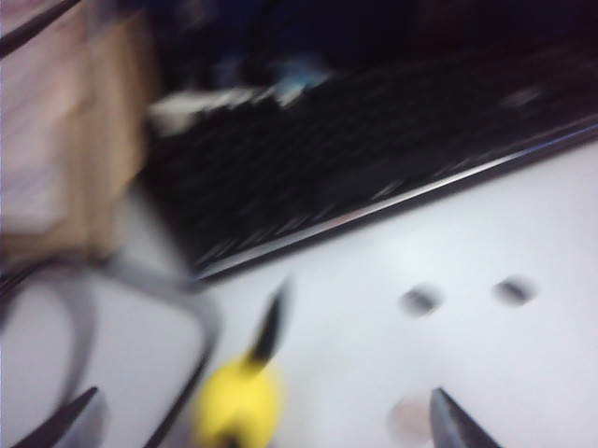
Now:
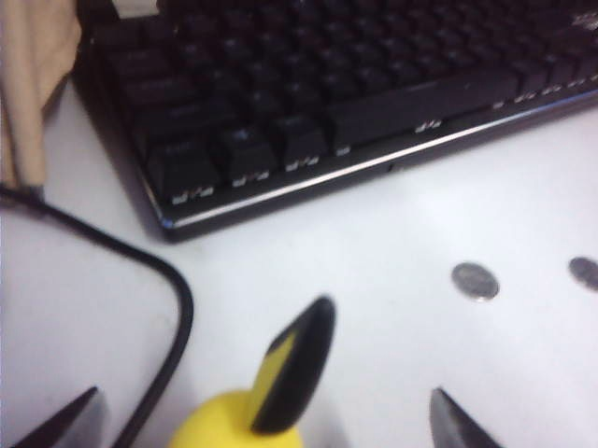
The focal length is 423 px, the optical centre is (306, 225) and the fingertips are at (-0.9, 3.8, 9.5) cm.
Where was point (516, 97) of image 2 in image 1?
[450, 167]
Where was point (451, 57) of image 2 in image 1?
[397, 142]
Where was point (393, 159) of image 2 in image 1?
[357, 218]
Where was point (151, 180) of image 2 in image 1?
[185, 247]
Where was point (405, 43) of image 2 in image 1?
[363, 136]
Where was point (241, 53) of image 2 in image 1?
[246, 157]
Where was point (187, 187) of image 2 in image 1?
[209, 250]
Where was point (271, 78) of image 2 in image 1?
[266, 171]
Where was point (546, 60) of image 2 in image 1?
[473, 136]
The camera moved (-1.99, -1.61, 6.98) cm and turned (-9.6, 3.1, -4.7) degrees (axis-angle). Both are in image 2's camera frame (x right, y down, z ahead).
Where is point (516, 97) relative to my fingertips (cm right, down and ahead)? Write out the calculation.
Same point in image 1: (450, 167)
Lens distortion: small
Without the rotation = (450, 167) rotated by (9.6, -3.1, 4.7) degrees = (437, 106)
Shift in x = 437 - 516 = -79 px
Pixels from centre = 437 - 306 = 131 px
Depth = (focal length * move right - pixels from centre * move ahead) / shift = (423 * (-1.99) - 131 * 6.98) / (-79) = (-841.77 - 914.38) / (-79) = -1756.15 / (-79) = 22.2 cm
Right of the camera: about 10.9 cm
Down from the camera: about -6.7 cm
Offset = (right, down, depth) - fingertips = (10.9, -6.7, 22.2) - (-0.9, 3.8, 9.5) = (11.8, -10.5, 12.7) cm
Between the fingers? no
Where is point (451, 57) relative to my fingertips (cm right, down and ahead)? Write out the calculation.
Same point in image 1: (397, 142)
Lens distortion: small
Without the rotation = (397, 142) rotated by (9.6, -3.1, 4.7) degrees = (387, 74)
Shift in x = 387 - 451 = -64 px
Pixels from centre = 387 - 306 = 81 px
Depth = (focal length * move right - pixels from centre * move ahead) / shift = (423 * (-1.99) - 81 * 6.98) / (-64) = (-841.77 - 565.38) / (-64) = -1407.15 / (-64) = 22.0 cm
Right of the camera = (x - centre x) * depth / focal length = (451 - 306) * 22.0 / 423 = 7.5 cm
Down from the camera = (y - centre y) * depth / focal length = (57 - 225) * 22.0 / 423 = -8.7 cm
Offset = (right, down, depth) - fingertips = (7.5, -8.7, 22.0) - (-0.9, 3.8, 9.5) = (8.4, -12.5, 12.5) cm
Between the fingers? no
